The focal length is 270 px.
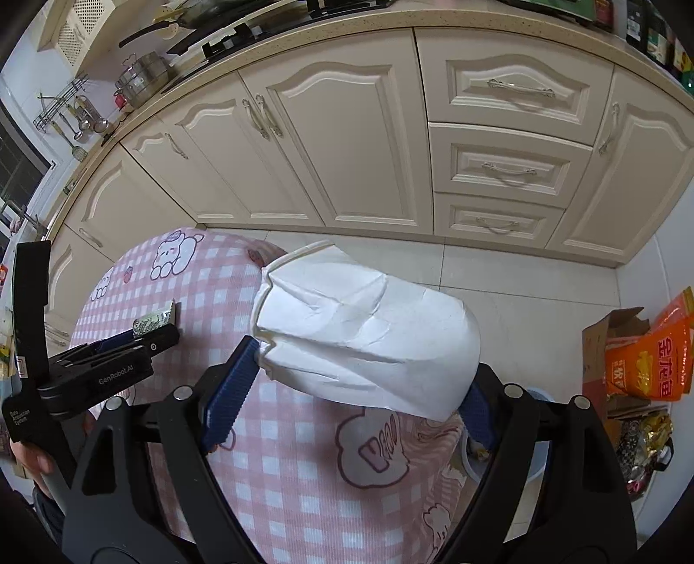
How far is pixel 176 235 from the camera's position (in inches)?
10.16

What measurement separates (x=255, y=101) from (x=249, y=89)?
0.039m

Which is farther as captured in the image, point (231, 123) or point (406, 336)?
point (231, 123)

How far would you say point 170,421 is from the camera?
0.054m

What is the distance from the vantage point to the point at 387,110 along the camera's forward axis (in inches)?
19.97

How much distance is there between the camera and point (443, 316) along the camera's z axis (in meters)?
0.087

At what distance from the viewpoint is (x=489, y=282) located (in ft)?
2.743

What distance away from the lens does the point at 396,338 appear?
85mm

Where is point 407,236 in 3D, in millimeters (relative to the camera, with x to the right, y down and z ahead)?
(216, -114, 965)

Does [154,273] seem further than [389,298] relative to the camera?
Yes

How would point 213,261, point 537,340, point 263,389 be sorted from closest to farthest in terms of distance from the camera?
point 263,389 < point 213,261 < point 537,340

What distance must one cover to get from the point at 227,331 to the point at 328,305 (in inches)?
4.75

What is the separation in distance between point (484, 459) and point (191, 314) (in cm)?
78.2

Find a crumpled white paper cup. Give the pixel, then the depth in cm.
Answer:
(369, 334), 8.7 cm

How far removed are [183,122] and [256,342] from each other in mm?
876

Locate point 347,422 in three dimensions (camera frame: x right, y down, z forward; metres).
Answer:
(-0.001, 0.085, 0.130)

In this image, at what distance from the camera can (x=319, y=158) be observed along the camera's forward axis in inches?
27.70

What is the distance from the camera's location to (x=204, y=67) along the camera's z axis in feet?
1.674

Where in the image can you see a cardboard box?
[607,339]
